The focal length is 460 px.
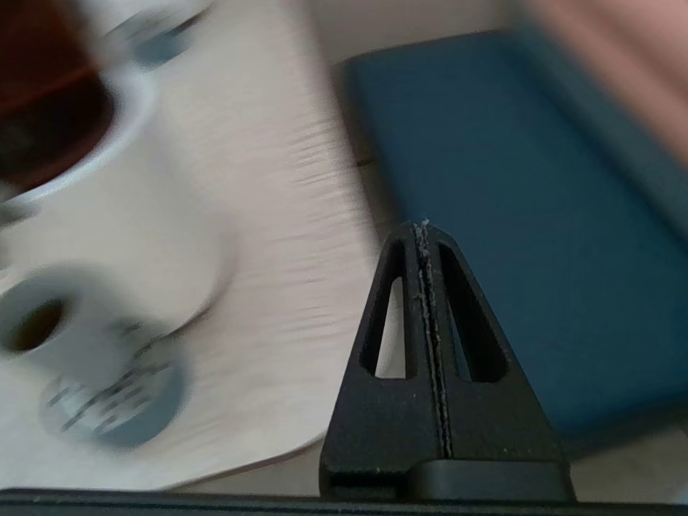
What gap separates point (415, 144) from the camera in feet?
3.756

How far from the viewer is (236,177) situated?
27.26 inches

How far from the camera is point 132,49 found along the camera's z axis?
903 mm

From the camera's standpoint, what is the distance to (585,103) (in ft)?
3.665

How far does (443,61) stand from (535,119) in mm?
350

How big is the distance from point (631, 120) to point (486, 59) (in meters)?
0.492

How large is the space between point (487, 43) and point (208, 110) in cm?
95.5

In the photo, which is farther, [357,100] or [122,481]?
[357,100]

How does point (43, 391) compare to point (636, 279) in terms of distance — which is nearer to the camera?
point (43, 391)

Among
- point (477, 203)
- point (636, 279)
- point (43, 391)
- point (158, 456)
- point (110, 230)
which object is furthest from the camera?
point (477, 203)

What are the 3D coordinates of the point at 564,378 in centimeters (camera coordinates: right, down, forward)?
(37.3, 20.3, 76.1)

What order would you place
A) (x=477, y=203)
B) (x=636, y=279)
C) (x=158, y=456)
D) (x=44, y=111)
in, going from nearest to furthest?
(x=44, y=111), (x=158, y=456), (x=636, y=279), (x=477, y=203)

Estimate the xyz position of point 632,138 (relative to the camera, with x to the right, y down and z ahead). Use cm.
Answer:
(64.1, -26.7, 98.6)

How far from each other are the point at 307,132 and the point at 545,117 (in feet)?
2.361

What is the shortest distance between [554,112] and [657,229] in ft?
1.344

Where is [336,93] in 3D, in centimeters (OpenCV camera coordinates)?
(-2.5, -52.9, 148.9)

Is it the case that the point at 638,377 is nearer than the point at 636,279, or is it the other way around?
the point at 638,377

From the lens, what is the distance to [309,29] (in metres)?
1.326

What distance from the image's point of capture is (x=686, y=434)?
3.145ft

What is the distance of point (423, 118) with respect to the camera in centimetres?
119.6

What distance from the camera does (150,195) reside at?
0.424m

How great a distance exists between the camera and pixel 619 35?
2.905 feet
